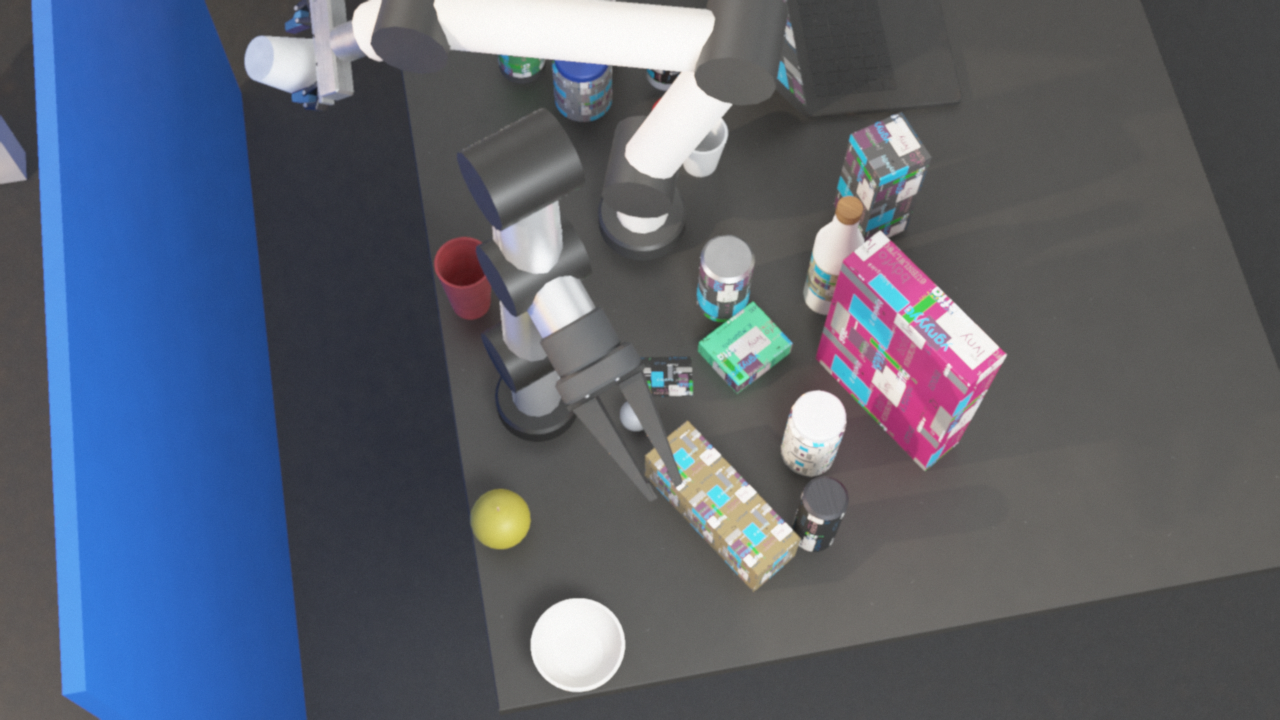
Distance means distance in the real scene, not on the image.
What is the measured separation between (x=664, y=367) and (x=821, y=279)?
0.227 meters

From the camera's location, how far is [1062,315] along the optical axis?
6.758 feet

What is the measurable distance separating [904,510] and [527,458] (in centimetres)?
46.7

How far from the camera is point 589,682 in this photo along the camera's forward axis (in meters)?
1.849

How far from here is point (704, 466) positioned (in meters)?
1.896

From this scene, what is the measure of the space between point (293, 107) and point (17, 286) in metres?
0.599

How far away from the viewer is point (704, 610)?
1.901 m

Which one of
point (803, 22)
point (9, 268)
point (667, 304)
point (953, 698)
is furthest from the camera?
point (9, 268)

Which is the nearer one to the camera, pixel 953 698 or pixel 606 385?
pixel 606 385

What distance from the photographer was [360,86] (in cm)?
304.8

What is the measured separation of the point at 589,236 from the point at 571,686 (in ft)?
1.960

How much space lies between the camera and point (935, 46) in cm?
220.8

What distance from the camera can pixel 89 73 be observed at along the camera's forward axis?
1.813 m

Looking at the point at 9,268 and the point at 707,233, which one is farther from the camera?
the point at 9,268

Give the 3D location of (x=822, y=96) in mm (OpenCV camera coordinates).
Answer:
(248, -359, 2174)

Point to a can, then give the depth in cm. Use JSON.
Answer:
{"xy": [724, 277], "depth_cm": 194.0}

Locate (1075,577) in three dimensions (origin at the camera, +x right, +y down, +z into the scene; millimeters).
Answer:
(524, 262, 1921)

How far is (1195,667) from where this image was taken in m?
2.620
